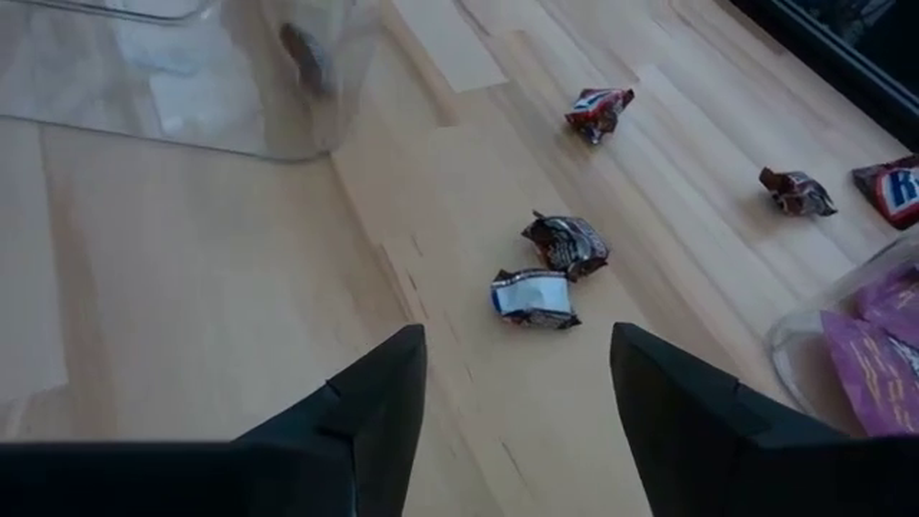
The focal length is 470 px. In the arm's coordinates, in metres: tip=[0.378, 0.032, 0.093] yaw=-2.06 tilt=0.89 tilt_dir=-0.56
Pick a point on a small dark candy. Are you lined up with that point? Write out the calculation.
Small dark candy: at (799, 194)
Going straight down, the gripper lands at: (466, 429)
Gap right in the image: about 0.190 m
Gap up in the image: about 0.131 m
Image right, in the arm's axes = (cos(yaw), sin(yaw)) = (cos(-2.06), sin(-2.06)) = (-0.470, -0.883)
Image up, in the arm's axes = (-sin(yaw), cos(yaw)) = (0.883, -0.470)
Move = gap right * image right + gap up * image up = 0.190 * (-0.470, -0.883) + 0.131 * (0.883, -0.470) = (0.026, -0.229) m
Target = tip + move = (0.378, 0.032) + (0.026, -0.229) = (0.404, -0.197) m
Length of the move = sqrt(0.026^2 + (-0.229)^2) = 0.230 m
Lined up (within 0.02 m)? 0.230 >= 0.02, so no
